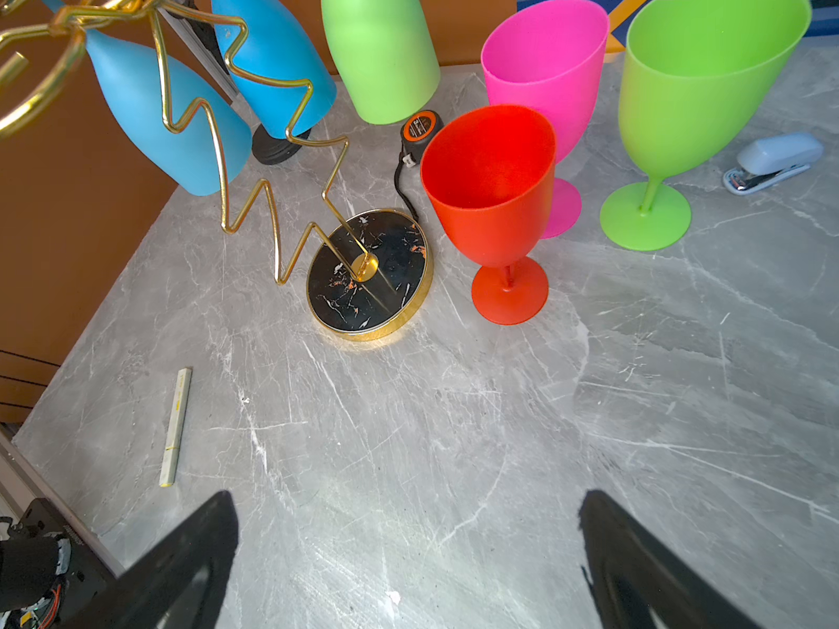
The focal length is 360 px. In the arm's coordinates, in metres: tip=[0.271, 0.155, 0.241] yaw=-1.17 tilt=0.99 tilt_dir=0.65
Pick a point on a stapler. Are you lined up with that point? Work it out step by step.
Stapler: pixel (771, 161)
Where the gripper would land if lowered vertically: (507, 509)
Error right in the picture: about 0.242 m
Error up in the picture: about 0.237 m
Picture right, in the arm's axes = (cos(yaw), sin(yaw)) = (cos(-1.17), sin(-1.17)) = (0.390, -0.921)
Picture up, in the arm's axes = (-sin(yaw), cos(yaw)) = (0.921, 0.390)
Move = error right * picture right + error up * picture up = 0.242 * (0.390, -0.921) + 0.237 * (0.921, 0.390) = (0.313, -0.130) m
Target = tip + move = (0.271, 0.155) + (0.313, -0.130) = (0.584, 0.025) m
Distance to move = sqrt(0.313^2 + (-0.130)^2) = 0.339 m
Lined up (within 0.02 m)? 0.339 >= 0.02, so no
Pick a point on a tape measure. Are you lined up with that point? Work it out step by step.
Tape measure: pixel (421, 128)
Where the gripper would land if lowered vertically: (507, 509)
Error right in the picture: about -0.056 m
Error up in the picture: about 0.395 m
Picture right, in the arm's axes = (cos(yaw), sin(yaw)) = (cos(-1.17), sin(-1.17)) = (0.390, -0.921)
Picture up, in the arm's axes = (-sin(yaw), cos(yaw)) = (0.921, 0.390)
Move = error right * picture right + error up * picture up = -0.056 * (0.390, -0.921) + 0.395 * (0.921, 0.390) = (0.342, 0.206) m
Target = tip + move = (0.271, 0.155) + (0.342, 0.206) = (0.613, 0.361) m
Distance to move = sqrt(0.342^2 + 0.206^2) = 0.399 m
Lined up (within 0.02 m)? 0.399 >= 0.02, so no
